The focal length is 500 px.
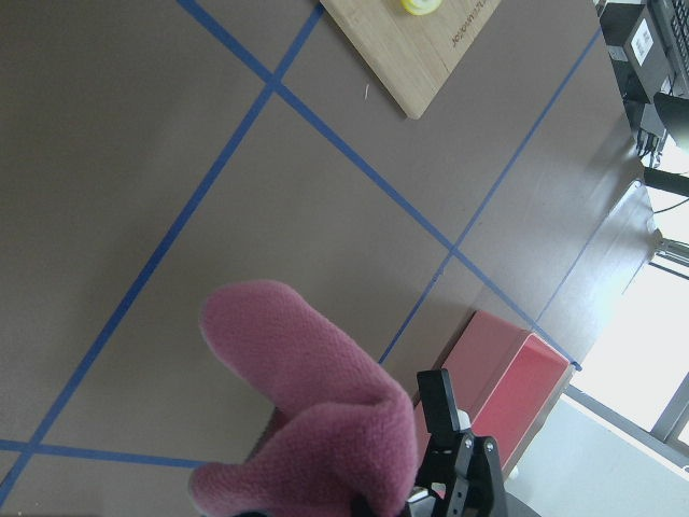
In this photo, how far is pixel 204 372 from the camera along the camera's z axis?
533 millimetres

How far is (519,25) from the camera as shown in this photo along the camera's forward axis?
24.57 inches

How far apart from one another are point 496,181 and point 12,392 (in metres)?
0.633

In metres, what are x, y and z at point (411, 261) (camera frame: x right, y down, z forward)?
(0.091, 0.000, 0.684)

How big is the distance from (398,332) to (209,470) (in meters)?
0.506

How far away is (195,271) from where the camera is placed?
1.566ft

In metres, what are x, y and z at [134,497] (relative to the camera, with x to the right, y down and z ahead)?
(-0.229, 0.256, 0.542)

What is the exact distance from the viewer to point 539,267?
0.936m

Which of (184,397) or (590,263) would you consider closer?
(184,397)

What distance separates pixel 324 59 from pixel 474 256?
1.375 ft

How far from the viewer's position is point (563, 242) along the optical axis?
953 millimetres

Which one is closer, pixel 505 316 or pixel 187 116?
pixel 187 116

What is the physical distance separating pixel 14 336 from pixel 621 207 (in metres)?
1.096

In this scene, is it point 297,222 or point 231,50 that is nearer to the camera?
point 231,50

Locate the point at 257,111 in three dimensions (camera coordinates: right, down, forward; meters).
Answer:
(-0.078, -0.135, 0.451)

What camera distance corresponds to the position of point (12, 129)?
342mm

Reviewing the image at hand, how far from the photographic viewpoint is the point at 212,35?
400mm

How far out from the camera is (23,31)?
1.063 feet

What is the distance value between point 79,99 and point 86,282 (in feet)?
0.485

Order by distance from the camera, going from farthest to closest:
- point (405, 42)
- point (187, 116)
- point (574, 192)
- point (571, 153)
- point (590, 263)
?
1. point (590, 263)
2. point (574, 192)
3. point (571, 153)
4. point (405, 42)
5. point (187, 116)

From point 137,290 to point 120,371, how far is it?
0.084 m

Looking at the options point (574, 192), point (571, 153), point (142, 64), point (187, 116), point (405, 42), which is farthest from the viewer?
point (574, 192)

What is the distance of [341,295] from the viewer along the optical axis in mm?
622
